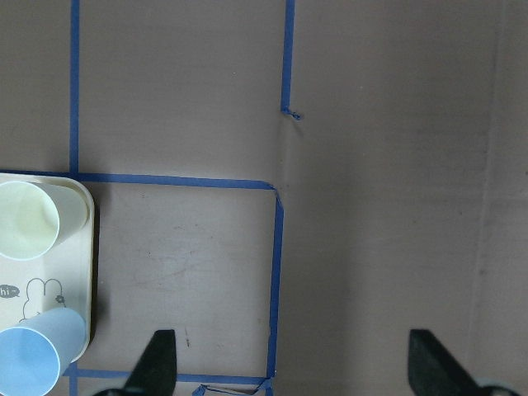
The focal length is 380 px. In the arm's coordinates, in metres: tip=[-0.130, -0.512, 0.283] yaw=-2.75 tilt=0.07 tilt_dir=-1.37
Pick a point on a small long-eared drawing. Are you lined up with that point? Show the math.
Small long-eared drawing: pixel (8, 292)
Going straight down, the gripper lands at: (275, 238)
Gap right in the image ≈ -0.320 m
Gap up in the image ≈ -0.058 m
Image right, in the arm's axes = (cos(yaw), sin(yaw)) = (cos(-2.75), sin(-2.75)) = (-0.924, -0.382)
Image up, in the arm's axes = (-sin(yaw), cos(yaw)) = (0.382, -0.924)
Move = gap right × image right + gap up × image up = -0.320 × (-0.924, -0.382) + (-0.058) × (0.382, -0.924) = (0.274, 0.176) m
Goal = tip + move = (-0.130, -0.512) + (0.274, 0.176) = (0.144, -0.336) m
Distance to move = √(0.274² + 0.176²) = 0.326 m
Lined up (within 0.02 m)? 0.326 ≥ 0.02, so no
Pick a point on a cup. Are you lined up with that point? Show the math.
Cup: pixel (41, 214)
Going straight down, the gripper lands at: (275, 238)
Gap right in the image ≈ -0.272 m
Gap up in the image ≈ 0.036 m
Image right, in the arm's axes = (cos(yaw), sin(yaw)) = (cos(-2.75), sin(-2.75)) = (-0.924, -0.382)
Image up, in the arm's axes = (-sin(yaw), cos(yaw)) = (0.382, -0.924)
Move = gap right × image right + gap up × image up = -0.272 × (-0.924, -0.382) + 0.036 × (0.382, -0.924) = (0.265, 0.071) m
Goal = tip + move = (-0.130, -0.512) + (0.265, 0.071) = (0.135, -0.441) m
Distance to move = √(0.265² + 0.071²) = 0.274 m
Lined up (within 0.02 m)? 0.274 ≥ 0.02, so no
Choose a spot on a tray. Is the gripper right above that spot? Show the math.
Tray: pixel (52, 280)
Going straight down, the gripper lands at: (275, 238)
Gap right in the image ≈ -0.266 m
Gap up in the image ≈ -0.045 m
Image right, in the arm's axes = (cos(yaw), sin(yaw)) = (cos(-2.75), sin(-2.75)) = (-0.924, -0.382)
Image up, in the arm's axes = (-sin(yaw), cos(yaw)) = (0.382, -0.924)
Move = gap right × image right + gap up × image up = -0.266 × (-0.924, -0.382) + (-0.045) × (0.382, -0.924) = (0.229, 0.143) m
Goal = tip + move = (-0.130, -0.512) + (0.229, 0.143) = (0.099, -0.369) m
Distance to move = √(0.229² + 0.143²) = 0.270 m
Lined up (within 0.02 m)? 0.270 ≥ 0.02, so no
